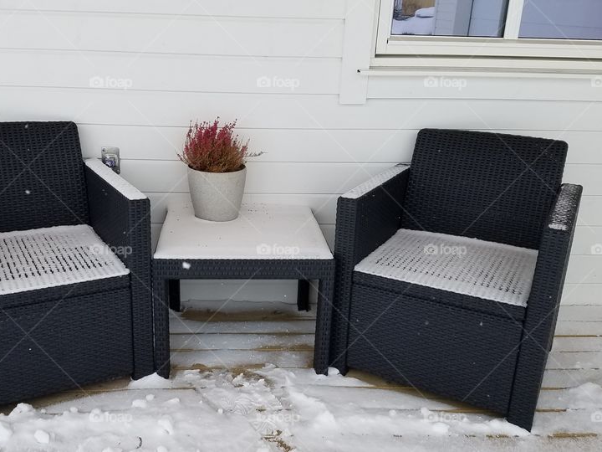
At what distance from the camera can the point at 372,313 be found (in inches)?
84.8

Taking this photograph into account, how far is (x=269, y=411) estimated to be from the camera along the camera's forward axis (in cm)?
207

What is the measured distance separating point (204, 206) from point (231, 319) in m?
0.57

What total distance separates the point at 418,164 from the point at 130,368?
132 cm

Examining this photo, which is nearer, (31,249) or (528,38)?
(31,249)

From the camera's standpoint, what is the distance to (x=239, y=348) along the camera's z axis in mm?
2437

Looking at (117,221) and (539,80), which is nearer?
(117,221)

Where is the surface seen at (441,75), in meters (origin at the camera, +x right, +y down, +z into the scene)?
(0.55, -0.59, 2.53)

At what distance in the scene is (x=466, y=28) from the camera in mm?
2540

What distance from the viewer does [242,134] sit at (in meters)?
2.55

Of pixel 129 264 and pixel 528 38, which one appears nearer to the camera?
pixel 129 264

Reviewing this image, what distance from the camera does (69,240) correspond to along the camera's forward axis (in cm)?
221

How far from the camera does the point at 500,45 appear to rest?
100 inches

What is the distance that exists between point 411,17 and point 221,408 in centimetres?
164

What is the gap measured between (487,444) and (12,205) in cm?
182

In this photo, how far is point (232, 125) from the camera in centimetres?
250

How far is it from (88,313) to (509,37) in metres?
1.90

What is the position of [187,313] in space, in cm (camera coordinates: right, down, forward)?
(-49, 38, 270)

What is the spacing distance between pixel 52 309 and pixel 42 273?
121mm

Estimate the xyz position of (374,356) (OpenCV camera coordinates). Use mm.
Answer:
(252, 449, 2200)

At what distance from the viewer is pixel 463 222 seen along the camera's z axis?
8.08ft
